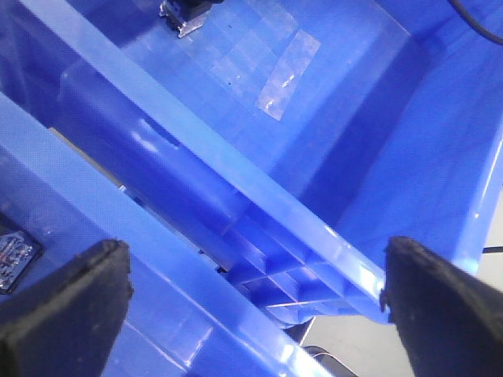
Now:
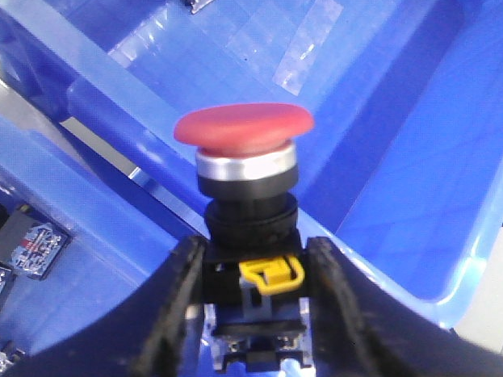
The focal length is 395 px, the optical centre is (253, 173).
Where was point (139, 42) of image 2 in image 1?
hidden
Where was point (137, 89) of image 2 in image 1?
[137, 73]
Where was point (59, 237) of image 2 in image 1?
[30, 248]
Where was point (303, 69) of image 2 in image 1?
[285, 96]
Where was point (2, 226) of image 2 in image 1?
out of view
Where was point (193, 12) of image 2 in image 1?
[179, 36]
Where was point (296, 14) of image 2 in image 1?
[277, 47]
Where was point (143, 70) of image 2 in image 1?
hidden
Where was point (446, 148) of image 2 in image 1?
[425, 166]
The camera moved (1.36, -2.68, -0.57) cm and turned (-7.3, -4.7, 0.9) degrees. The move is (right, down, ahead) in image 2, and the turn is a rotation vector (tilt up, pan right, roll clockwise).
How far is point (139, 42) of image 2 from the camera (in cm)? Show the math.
In image 1: hidden, so can't triangulate
Depth by eye ≈ 35.0 cm
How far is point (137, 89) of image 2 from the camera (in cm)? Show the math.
In image 1: (137, 73)
Lens distortion: small
With the camera's turn undone = (137, 73) rotated by (7.3, 4.7, -0.9) degrees = (166, 22)
Disparity in y = 22 − 89 = -67 px
Pixels from centre = 22 − 173 = -151 px
Depth = (focal length × move down − pixels from centre × move ahead) / disparity = (395 × (-2.68) − (-151) × (-0.57)) / (-67) = (-1058.6 − 86.07) / (-67) = -1144.67 / (-67) = 17.1 cm
